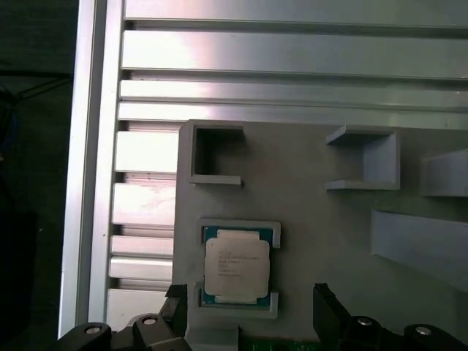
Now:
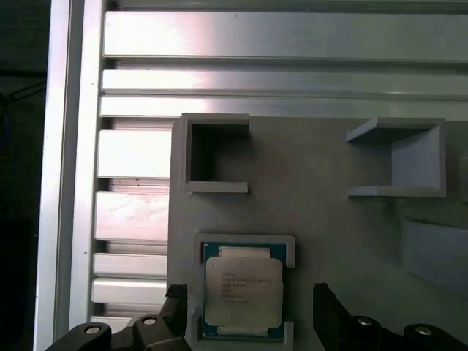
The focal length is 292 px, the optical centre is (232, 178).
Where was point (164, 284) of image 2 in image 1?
[170, 263]
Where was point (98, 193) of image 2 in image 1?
[115, 185]
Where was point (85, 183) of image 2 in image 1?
[105, 176]
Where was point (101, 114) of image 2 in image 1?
[119, 118]
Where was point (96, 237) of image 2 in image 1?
[113, 222]
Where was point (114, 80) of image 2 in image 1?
[130, 89]
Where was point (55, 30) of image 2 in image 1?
[80, 46]
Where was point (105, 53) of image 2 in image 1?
[123, 65]
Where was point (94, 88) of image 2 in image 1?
[113, 95]
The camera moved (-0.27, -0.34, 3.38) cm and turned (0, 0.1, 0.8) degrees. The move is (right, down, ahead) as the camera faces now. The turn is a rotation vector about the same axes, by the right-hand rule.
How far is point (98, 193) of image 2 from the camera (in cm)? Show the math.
Same point in image 1: (115, 185)
Lens distortion: small
With the camera's turn undone = (115, 185) rotated by (0, -0.1, -0.8) degrees = (115, 187)
Parallax in x = 115 − 98 = 17 px
Pixels from centre = 115 − 232 = -117 px
Depth = (focal length × move right − pixels from centre × move ahead) ÷ parallax = (292 × (-0.27) − (-117) × 3.38) ÷ 17 = (-78.84 − (-395.46)) ÷ 17 = 316.62 ÷ 17 = 18.6 cm
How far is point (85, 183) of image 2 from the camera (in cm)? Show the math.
Same point in image 1: (105, 176)
Lens distortion: small
With the camera's turn undone = (105, 176) rotated by (0, -0.1, -0.8) degrees = (104, 178)
Parallax in x = 104 − 85 = 19 px
Pixels from centre = 104 − 232 = -128 px
Depth = (focal length × move right − pixels from centre × move ahead) ÷ parallax = (292 × (-0.27) − (-128) × 3.38) ÷ 19 = (-78.84 − (-432.64)) ÷ 19 = 353.8 ÷ 19 = 18.6 cm
